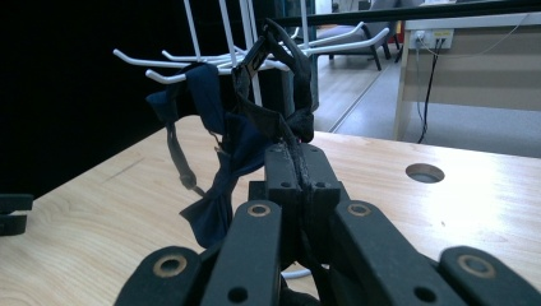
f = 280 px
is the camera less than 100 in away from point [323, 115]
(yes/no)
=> Yes.
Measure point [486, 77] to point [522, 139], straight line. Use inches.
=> Approximately 24.9 in.
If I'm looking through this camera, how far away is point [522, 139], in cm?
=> The depth is 154.5 cm.
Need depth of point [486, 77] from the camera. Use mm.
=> About 1206 mm.
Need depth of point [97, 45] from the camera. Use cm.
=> The camera is 111.4 cm from point [97, 45].
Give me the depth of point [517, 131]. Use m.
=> The camera is 1.619 m from point [517, 131].
